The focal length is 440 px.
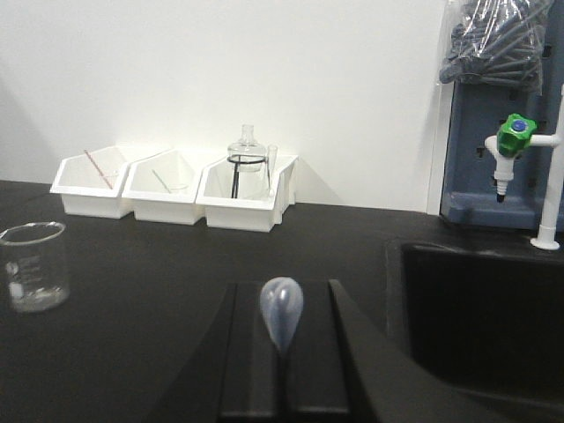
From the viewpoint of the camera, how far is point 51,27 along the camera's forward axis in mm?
1034

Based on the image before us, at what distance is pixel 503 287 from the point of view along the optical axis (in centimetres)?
71.9

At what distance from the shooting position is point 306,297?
0.113m

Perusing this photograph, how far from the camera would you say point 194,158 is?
105.6 cm

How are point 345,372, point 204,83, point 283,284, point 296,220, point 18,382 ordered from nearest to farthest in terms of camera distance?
point 345,372 → point 283,284 → point 18,382 → point 296,220 → point 204,83

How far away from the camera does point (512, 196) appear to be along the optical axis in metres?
0.890

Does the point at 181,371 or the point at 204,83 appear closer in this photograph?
the point at 181,371

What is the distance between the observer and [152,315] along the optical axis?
57.4 cm

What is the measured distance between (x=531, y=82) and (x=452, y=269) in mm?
369

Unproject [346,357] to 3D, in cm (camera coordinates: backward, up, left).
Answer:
(-8.7, -3.2, -1.3)

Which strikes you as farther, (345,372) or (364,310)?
(364,310)

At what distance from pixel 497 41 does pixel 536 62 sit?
75 mm

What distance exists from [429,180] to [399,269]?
1.094 feet

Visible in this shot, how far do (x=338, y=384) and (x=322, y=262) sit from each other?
0.646 meters

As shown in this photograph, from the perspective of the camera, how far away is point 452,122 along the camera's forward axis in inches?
35.01

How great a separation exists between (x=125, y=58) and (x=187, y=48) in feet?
0.508

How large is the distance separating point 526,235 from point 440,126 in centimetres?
27.1

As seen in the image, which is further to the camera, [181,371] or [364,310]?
[364,310]

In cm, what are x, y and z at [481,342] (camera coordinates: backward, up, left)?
(-74.2, -24.6, -33.8)

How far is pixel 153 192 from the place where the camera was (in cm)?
94.8

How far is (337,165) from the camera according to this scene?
99.4 centimetres

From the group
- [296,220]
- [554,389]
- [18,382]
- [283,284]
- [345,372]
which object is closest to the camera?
[345,372]

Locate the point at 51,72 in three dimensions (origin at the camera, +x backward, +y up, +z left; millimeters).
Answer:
(-1067, 303, 558)
